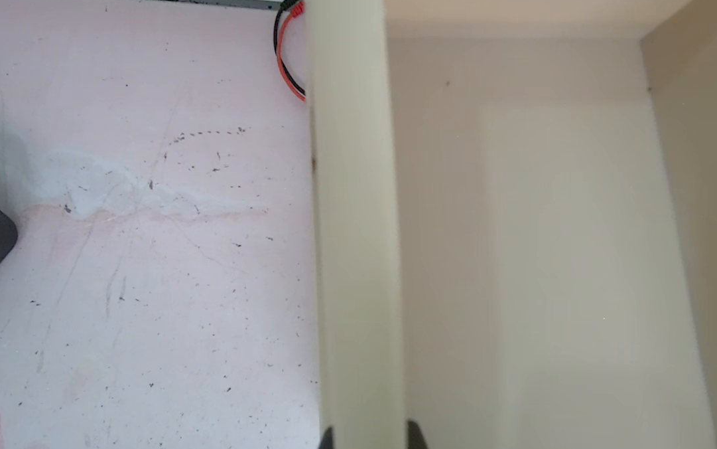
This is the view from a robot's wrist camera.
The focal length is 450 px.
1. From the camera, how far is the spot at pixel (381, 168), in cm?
7.5 cm
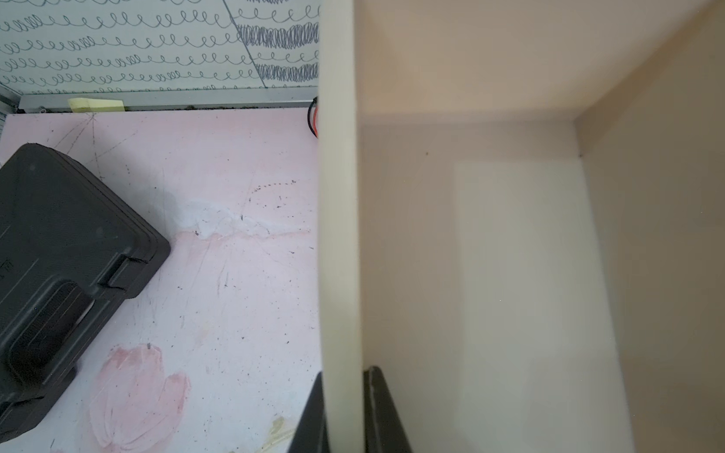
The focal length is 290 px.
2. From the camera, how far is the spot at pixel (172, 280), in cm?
33.3 cm
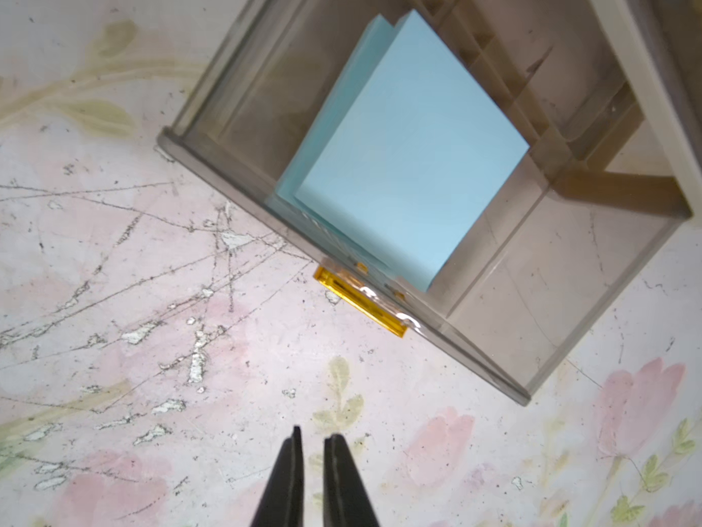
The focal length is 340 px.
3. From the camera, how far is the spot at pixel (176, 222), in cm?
16.0 cm
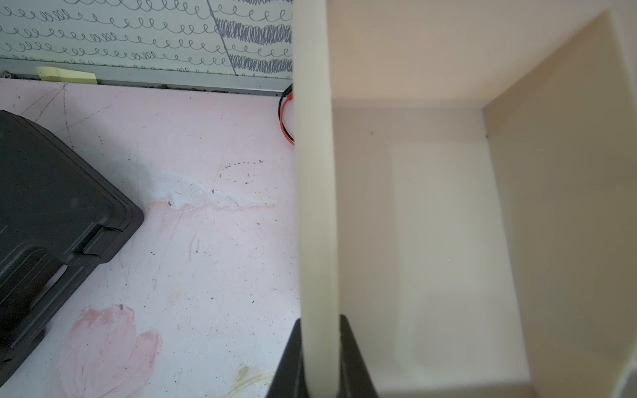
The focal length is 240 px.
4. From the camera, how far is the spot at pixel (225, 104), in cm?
35.5 cm
